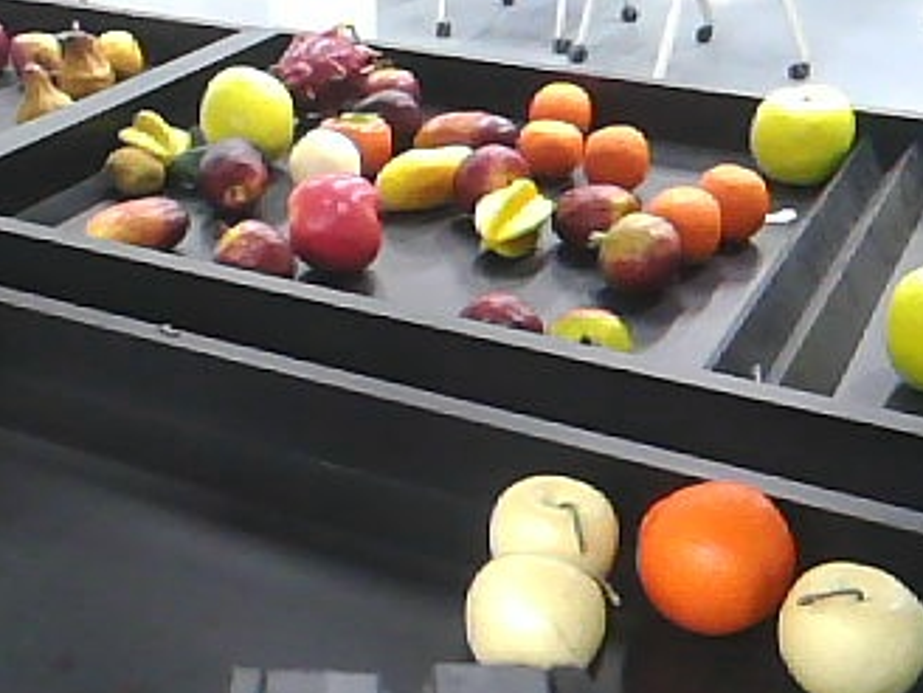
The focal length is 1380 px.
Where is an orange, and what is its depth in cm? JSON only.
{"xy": [716, 542], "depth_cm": 81.5}
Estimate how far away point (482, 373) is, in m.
1.073
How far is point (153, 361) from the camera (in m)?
1.081
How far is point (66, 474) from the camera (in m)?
1.029
